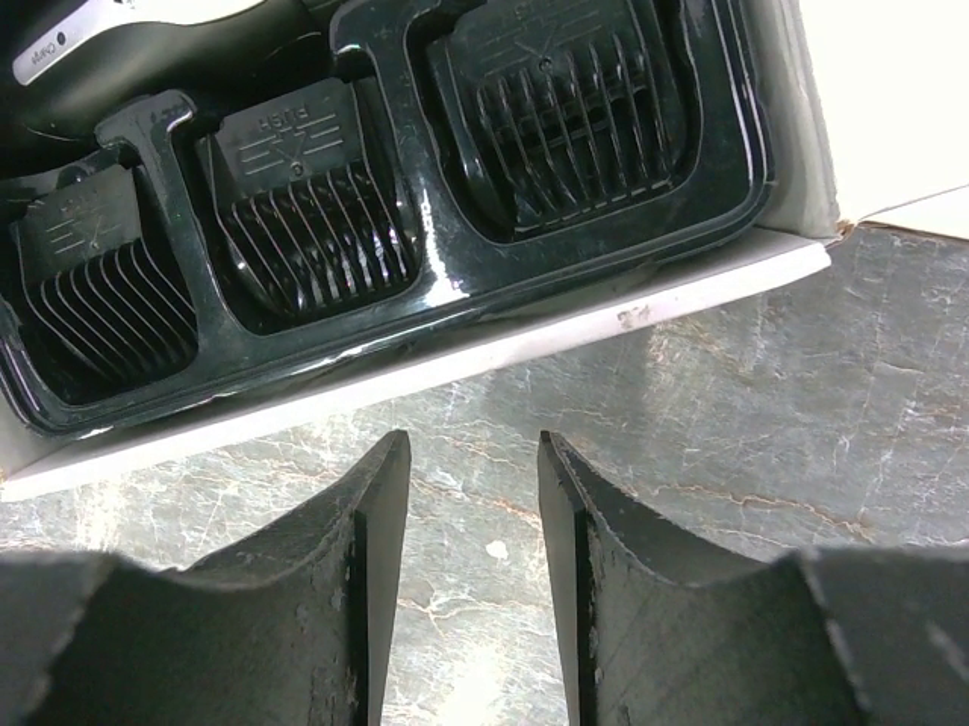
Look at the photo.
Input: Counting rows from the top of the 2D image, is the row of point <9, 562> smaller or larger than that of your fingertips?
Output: larger
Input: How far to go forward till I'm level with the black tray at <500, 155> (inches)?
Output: 1.4
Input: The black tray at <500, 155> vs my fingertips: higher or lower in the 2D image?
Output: higher
